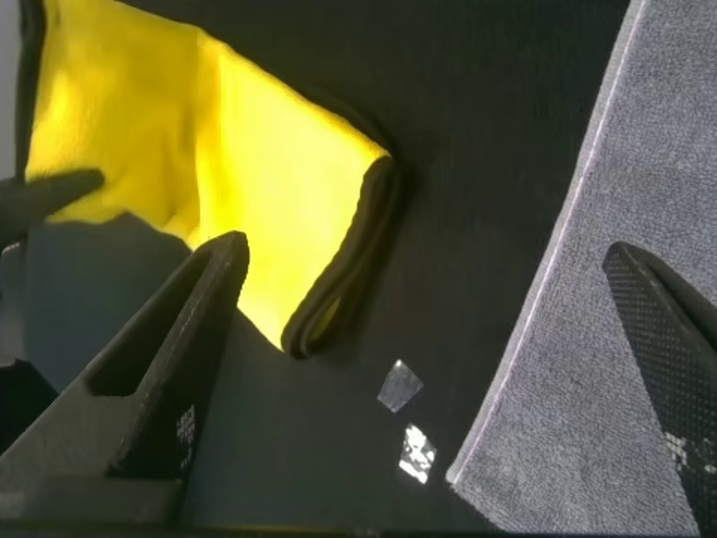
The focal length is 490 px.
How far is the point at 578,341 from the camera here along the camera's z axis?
0.198 m

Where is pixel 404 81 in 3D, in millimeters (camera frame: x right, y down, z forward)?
(25, -100, 259)

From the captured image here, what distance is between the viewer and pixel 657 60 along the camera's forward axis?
0.178 m

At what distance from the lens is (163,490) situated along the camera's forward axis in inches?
2.56

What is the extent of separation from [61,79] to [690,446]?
1.121ft

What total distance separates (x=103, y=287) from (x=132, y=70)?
25.2cm

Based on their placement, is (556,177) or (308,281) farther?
(308,281)

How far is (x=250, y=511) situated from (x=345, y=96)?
29.7 centimetres

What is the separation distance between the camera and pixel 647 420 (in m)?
0.181

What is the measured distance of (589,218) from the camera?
19.5cm

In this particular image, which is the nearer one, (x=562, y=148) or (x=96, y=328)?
(x=562, y=148)

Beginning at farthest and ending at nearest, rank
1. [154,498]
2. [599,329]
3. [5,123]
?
1. [5,123]
2. [599,329]
3. [154,498]

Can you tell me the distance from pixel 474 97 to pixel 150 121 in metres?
0.211

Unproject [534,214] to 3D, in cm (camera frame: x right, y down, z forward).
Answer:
(7.9, -2.5, 21.5)

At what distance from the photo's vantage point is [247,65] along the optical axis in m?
0.307

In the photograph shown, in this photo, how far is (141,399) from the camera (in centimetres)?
7.8

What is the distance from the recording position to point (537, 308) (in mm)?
211

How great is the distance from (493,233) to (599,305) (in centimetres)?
5.9

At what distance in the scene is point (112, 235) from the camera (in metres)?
0.472

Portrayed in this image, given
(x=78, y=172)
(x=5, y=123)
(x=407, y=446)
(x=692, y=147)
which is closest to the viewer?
(x=692, y=147)

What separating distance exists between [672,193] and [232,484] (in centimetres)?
34.6

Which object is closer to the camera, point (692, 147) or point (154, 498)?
point (154, 498)

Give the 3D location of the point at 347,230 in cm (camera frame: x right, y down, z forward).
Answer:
(-0.5, -2.0, 26.0)
